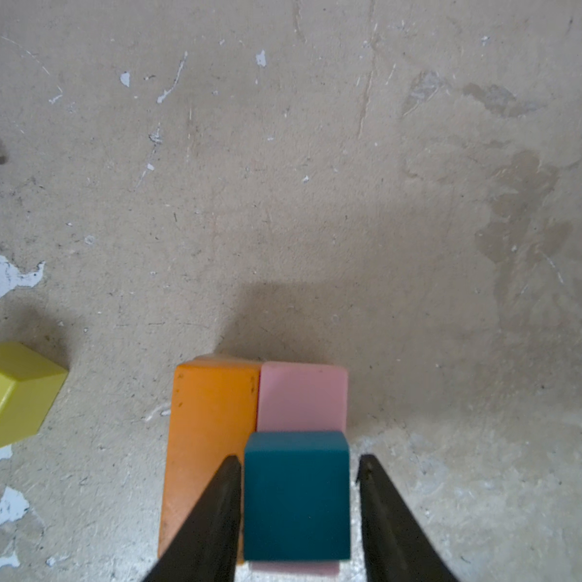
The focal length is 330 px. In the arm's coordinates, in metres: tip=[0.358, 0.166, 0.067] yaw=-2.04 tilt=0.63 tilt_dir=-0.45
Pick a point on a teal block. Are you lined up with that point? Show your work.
Teal block: pixel (298, 506)
Where the gripper would land if lowered vertically: (294, 476)
Gap right in the picture ≈ 0.001 m
Gap up in the picture ≈ -0.006 m
Picture right, in the arm's axes = (cos(yaw), sin(yaw)) = (cos(-2.04), sin(-2.04)) = (-0.452, -0.892)
Picture up, in the arm's axes = (-sin(yaw), cos(yaw)) = (0.892, -0.452)
Move = gap right × picture right + gap up × picture up = 0.001 × (-0.452, -0.892) + (-0.006) × (0.892, -0.452) = (-0.006, 0.002) m
New position = tip + move = (0.358, 0.166) + (-0.006, 0.002) = (0.352, 0.168) m
Distance to move = √((-0.006)² + 0.002²) = 0.006 m
Lined up (within 0.02 m)? 0.006 < 0.02, so yes
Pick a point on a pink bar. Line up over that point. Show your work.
Pink bar: pixel (304, 391)
Where the gripper would land if lowered vertically: (294, 476)
Gap right in the picture ≈ 0.003 m
Gap up in the picture ≈ 0.021 m
Picture right, in the arm's axes = (cos(yaw), sin(yaw)) = (cos(-2.04), sin(-2.04)) = (-0.452, -0.892)
Picture up, in the arm's axes = (-sin(yaw), cos(yaw)) = (0.892, -0.452)
Move = gap right × picture right + gap up × picture up = 0.003 × (-0.452, -0.892) + 0.021 × (0.892, -0.452) = (0.017, -0.012) m
New position = tip + move = (0.358, 0.166) + (0.017, -0.012) = (0.375, 0.154) m
Distance to move = √(0.017² + (-0.012)²) = 0.021 m
Already lined up (within 0.02 m)? 0.021 ≥ 0.02, so no
